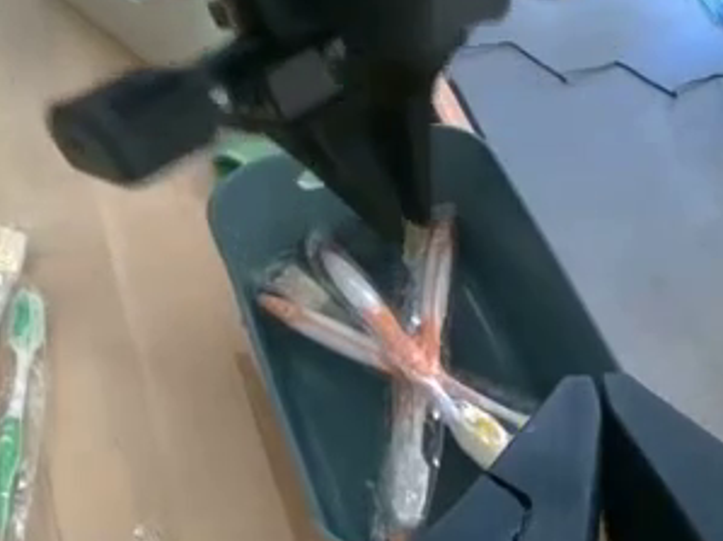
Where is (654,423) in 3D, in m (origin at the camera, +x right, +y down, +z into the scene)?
(0.032, 0.017, 0.081)

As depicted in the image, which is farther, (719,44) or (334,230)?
(719,44)

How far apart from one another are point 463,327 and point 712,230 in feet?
4.272

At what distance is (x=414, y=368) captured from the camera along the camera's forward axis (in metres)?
0.367

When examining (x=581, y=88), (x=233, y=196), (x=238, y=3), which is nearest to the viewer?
(x=238, y=3)

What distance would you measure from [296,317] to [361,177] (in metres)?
0.132

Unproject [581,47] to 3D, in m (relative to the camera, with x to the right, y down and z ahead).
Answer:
(0.534, -0.547, 1.833)

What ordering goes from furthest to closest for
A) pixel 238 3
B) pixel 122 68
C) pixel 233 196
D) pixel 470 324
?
1. pixel 122 68
2. pixel 470 324
3. pixel 233 196
4. pixel 238 3

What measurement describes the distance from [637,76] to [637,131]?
189 mm

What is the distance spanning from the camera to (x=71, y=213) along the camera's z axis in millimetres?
470

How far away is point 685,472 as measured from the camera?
0.227ft

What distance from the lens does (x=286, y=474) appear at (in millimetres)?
385

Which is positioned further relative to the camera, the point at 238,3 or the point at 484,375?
the point at 484,375

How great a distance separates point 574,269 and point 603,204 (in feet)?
0.607

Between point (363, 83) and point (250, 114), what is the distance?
0.039 m

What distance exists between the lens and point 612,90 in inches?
68.89

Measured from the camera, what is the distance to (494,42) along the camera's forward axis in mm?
1829

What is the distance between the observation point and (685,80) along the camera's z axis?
1.781 meters

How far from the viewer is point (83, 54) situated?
539 millimetres

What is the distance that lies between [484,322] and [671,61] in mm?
1653

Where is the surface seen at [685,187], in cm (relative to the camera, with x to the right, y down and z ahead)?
(69.8, -18.2, 159.0)

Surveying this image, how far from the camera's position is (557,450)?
77 mm

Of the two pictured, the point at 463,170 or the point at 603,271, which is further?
the point at 603,271
